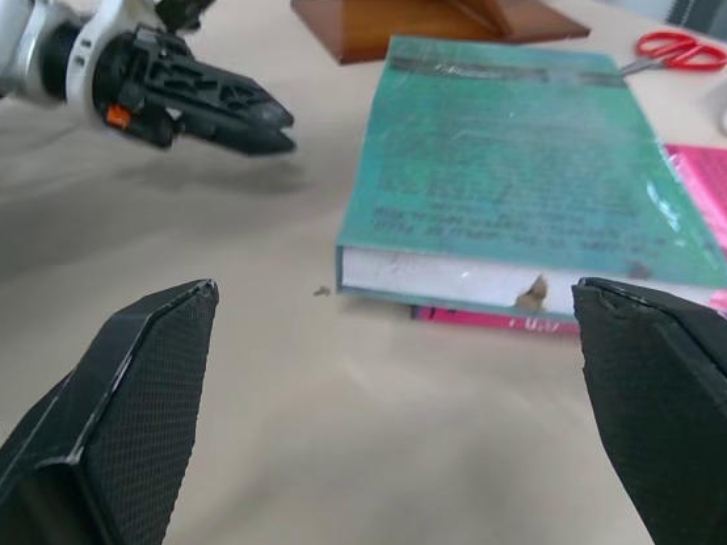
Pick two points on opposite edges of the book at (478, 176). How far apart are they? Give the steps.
Physical size ≈ 15.9 cm
Opposite edges: (359, 166), (686, 194)
Apparent size = √((686 - 359)² + (194 - 166)²) = 328 px
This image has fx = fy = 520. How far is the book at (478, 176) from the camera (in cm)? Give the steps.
Distance from the camera = focal length × physical size / apparent size = 520 × 15.9 / 328 = 25.2 cm
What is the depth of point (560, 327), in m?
0.247
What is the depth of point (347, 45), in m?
0.474
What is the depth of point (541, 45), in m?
0.510
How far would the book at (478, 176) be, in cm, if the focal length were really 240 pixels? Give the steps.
Distance from the camera = focal length × physical size / apparent size = 240 × 15.9 / 328 = 11.6 cm
